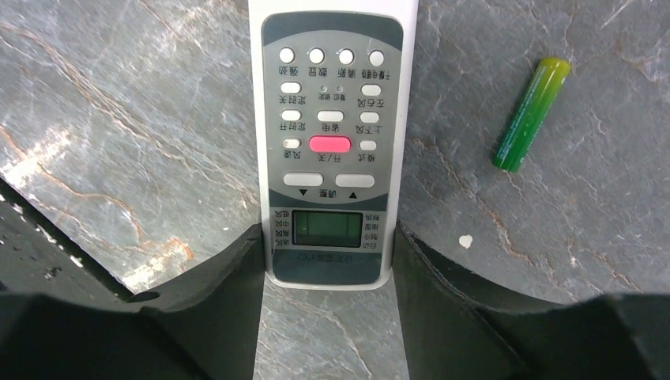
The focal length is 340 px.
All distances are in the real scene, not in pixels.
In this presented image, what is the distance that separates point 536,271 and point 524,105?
84 mm

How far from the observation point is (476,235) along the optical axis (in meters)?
0.157

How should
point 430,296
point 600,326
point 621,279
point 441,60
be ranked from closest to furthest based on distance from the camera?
point 600,326 → point 430,296 → point 441,60 → point 621,279

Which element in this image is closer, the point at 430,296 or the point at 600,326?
the point at 600,326

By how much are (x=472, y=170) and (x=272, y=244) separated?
8.8 centimetres

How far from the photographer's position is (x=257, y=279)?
119 millimetres

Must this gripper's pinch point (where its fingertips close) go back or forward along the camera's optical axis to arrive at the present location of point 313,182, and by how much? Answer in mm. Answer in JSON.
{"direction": "back", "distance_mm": 25}

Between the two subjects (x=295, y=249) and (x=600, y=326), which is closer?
(x=600, y=326)

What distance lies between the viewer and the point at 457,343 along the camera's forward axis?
68 millimetres

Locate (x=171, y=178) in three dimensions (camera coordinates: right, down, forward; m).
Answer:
(-0.069, -0.005, 0.145)

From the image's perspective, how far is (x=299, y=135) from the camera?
118 millimetres

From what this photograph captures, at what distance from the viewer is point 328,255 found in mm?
135

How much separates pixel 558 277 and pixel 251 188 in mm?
153

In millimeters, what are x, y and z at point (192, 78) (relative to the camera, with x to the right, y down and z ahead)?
(-54, -42, 129)

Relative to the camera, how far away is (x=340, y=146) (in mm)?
119

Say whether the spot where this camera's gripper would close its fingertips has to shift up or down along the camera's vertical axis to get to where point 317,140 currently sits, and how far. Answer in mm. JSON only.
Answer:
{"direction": "up", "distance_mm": 35}

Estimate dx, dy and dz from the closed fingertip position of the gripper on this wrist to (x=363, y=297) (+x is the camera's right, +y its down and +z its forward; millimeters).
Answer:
(17, 36, 21)

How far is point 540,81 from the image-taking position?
12.3cm

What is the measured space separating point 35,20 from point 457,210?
7.02 inches

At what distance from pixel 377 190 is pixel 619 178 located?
0.109 m

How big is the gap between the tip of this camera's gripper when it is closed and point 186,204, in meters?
0.064

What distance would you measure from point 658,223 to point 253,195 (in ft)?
0.603

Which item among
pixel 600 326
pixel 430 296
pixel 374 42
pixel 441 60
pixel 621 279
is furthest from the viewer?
pixel 621 279

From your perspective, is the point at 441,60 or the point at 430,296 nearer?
the point at 430,296

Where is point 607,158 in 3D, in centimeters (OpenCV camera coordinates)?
(11.6, -1.3, 14.2)

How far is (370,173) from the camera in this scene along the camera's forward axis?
0.403 feet

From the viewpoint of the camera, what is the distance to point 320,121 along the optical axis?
11.6 centimetres
